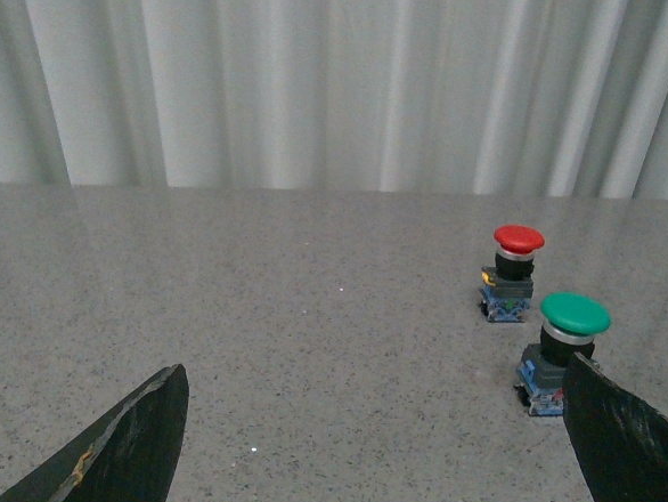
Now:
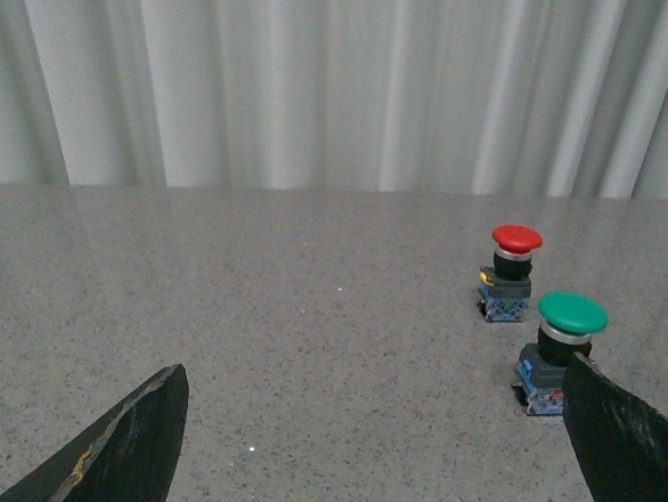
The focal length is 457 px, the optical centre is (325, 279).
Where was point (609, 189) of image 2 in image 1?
[610, 190]
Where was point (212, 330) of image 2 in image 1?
[214, 330]
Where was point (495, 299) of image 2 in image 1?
[497, 299]
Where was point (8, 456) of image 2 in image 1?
[10, 457]
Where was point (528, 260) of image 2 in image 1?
[530, 260]
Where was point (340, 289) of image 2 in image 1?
[341, 289]
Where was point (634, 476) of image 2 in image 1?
on the gripper
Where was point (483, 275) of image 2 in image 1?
[485, 275]
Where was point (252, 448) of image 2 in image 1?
[254, 449]
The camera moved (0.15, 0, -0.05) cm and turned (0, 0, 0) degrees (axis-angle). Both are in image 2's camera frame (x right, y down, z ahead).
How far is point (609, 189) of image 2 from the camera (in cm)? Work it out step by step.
Same point in image 1: (610, 190)
Lens distortion: small
Without the rotation = (610, 190) rotated by (0, 0, 0) degrees = (610, 190)
Parallax in x = 610 − 609 = 1 px, too small to triangulate
Estimated depth ≈ 68.2 cm
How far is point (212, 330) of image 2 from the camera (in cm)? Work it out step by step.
Same point in image 1: (214, 330)
Lens distortion: small
Without the rotation = (214, 330) rotated by (0, 0, 0) degrees = (214, 330)
Parallax in x = 214 − 212 = 2 px, too small to triangulate
Estimated depth ≈ 37.2 cm
